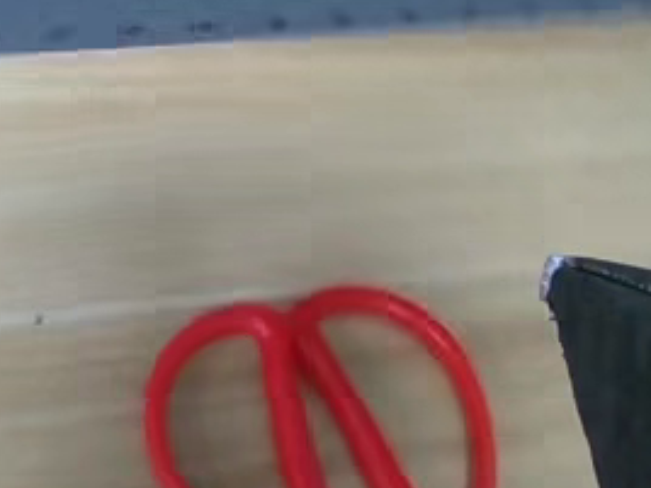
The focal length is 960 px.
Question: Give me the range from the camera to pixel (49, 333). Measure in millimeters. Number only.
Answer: 239

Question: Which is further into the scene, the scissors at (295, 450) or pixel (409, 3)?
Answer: pixel (409, 3)

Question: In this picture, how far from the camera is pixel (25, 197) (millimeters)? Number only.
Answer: 258

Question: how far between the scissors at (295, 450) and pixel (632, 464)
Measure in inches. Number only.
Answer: 5.7

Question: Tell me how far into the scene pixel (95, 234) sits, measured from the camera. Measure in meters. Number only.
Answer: 0.258

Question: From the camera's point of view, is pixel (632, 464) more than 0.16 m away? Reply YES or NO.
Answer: NO

